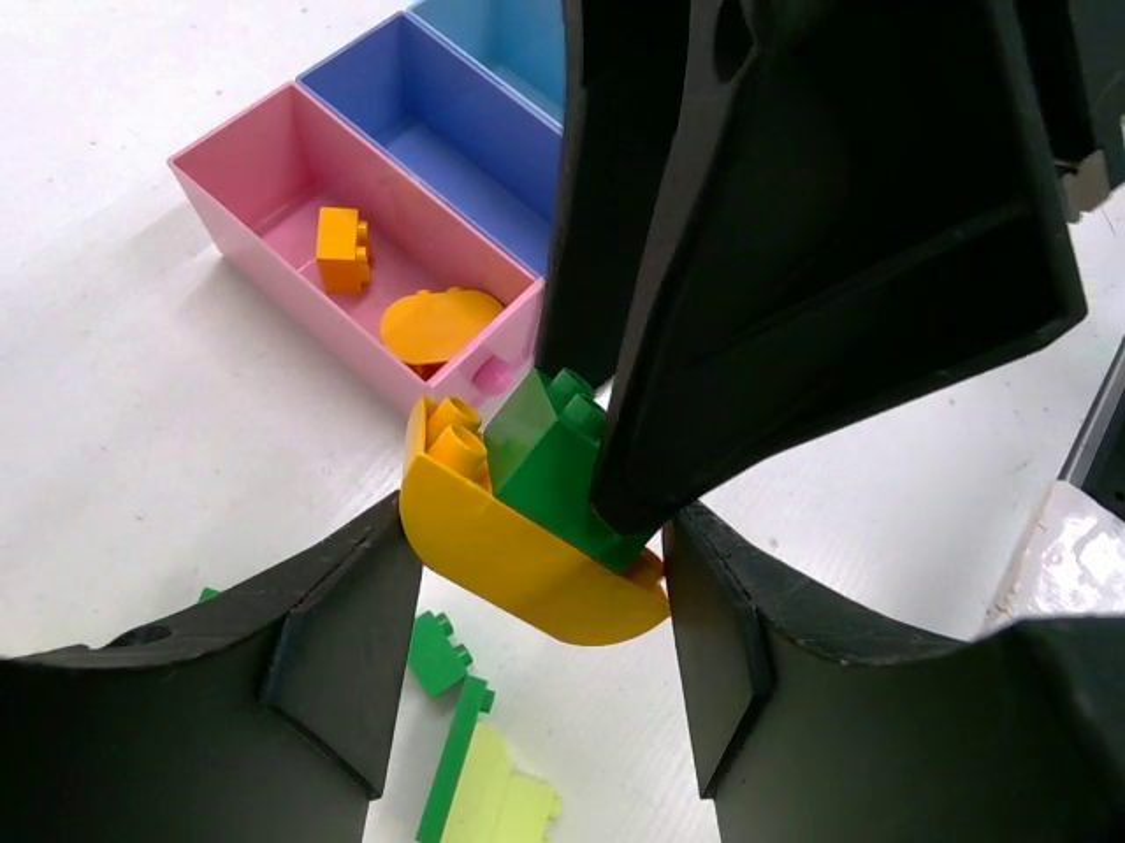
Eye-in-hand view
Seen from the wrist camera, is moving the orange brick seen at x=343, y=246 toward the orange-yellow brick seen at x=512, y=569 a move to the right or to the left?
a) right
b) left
a
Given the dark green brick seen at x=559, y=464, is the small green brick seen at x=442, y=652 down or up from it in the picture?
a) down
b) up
a
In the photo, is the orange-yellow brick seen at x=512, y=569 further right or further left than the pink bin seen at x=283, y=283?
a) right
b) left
a
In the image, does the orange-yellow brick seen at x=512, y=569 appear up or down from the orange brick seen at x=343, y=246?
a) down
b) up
a
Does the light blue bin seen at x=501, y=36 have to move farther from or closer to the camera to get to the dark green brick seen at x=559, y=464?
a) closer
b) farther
a
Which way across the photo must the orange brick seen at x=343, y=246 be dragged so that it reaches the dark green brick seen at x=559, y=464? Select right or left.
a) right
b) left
a
